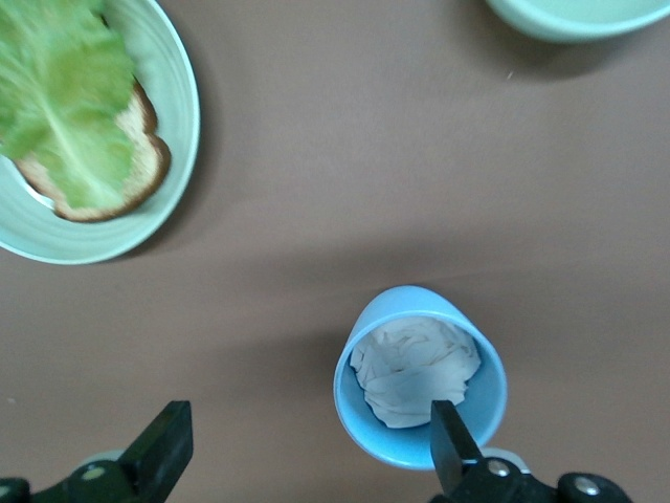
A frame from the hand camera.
distance left right from fingers to the light blue cup seen at (403, 447) in cm? Leave out the unit. Count left as positive.

-4.3

What's the sideways correction so the jaws line up with the green plate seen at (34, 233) in cm? Leave out the unit. Use signs: + is left.

+20.8

The light blue cup seen at (403, 447) — how far ahead of the fingertips along the approach axis in cm? Leave out the unit.

3.7

Distance the end effector must still advance to draw even with the green plate in cm? Leave out the unit.

13.0

For the light blue cup seen at (403, 447), give the up-or-down offset from the gripper's boresight in the wrist image. Measure in cm. Leave out the unit. Use signs: + is up.

-3.8

